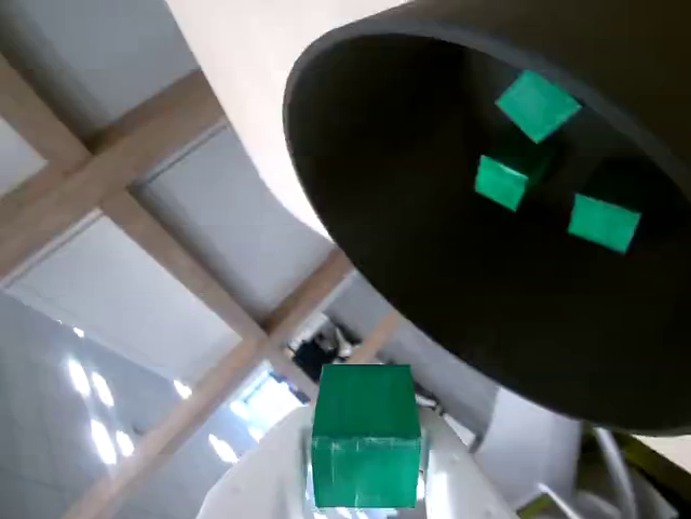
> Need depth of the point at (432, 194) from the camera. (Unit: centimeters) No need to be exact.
19cm
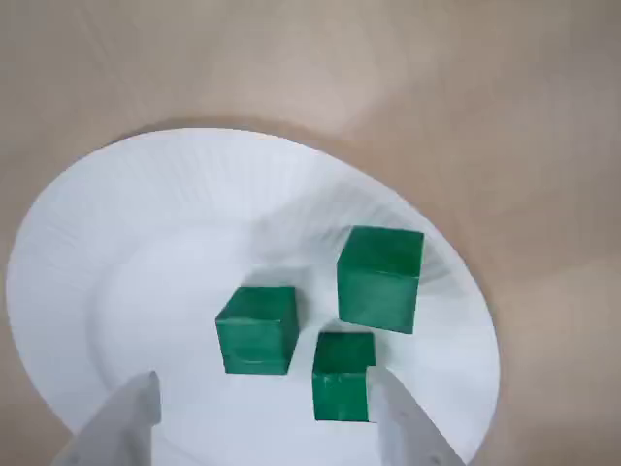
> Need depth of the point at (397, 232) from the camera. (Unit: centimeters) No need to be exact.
10cm
